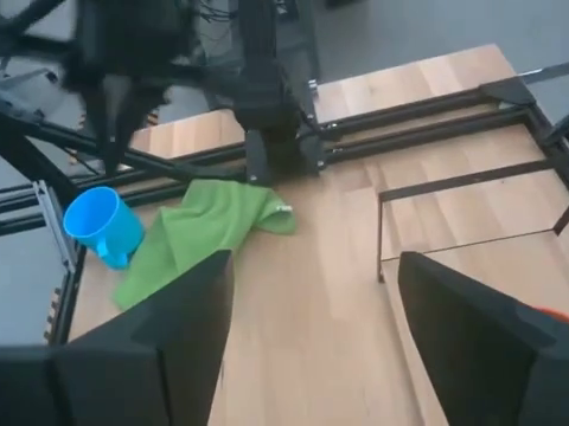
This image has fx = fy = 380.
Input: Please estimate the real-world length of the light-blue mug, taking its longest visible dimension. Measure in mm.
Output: 115 millimetres
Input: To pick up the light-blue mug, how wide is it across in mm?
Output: 78 millimetres
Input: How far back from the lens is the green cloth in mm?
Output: 581 millimetres
